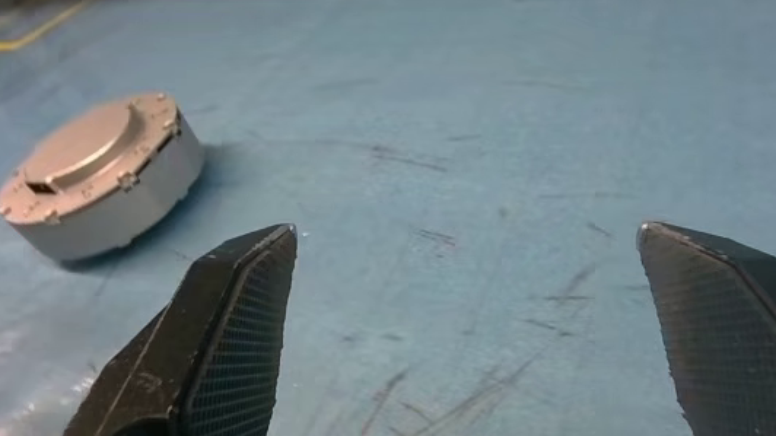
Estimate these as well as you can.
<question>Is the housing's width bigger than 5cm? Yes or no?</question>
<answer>yes</answer>
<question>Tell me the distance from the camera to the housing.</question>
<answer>27.1cm</answer>
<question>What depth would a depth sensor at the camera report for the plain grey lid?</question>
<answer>28.2cm</answer>
